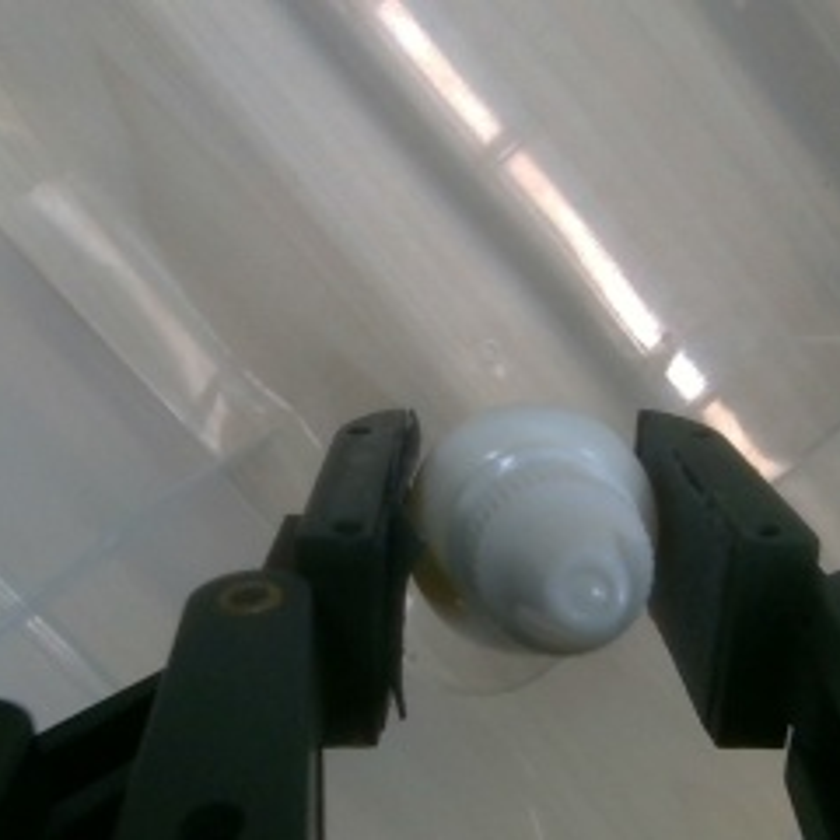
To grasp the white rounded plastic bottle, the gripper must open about 2.7 cm.
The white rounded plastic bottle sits 7.9 cm from the camera.
